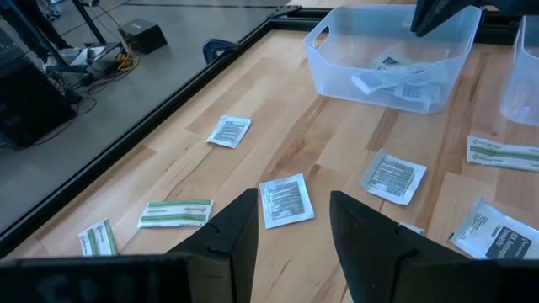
Input: Scanning the image from left to right, is the narrow green-and-white paper strip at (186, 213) passed before the square white packet at (287, 207)? Answer in JSON.
Output: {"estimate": "yes"}
Input: Which way would a fan aimed from the narrow green-and-white paper strip at the square white packet at (287, 207) push the air, right or left as seen by the camera? Answer in JSON.
Output: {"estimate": "right"}
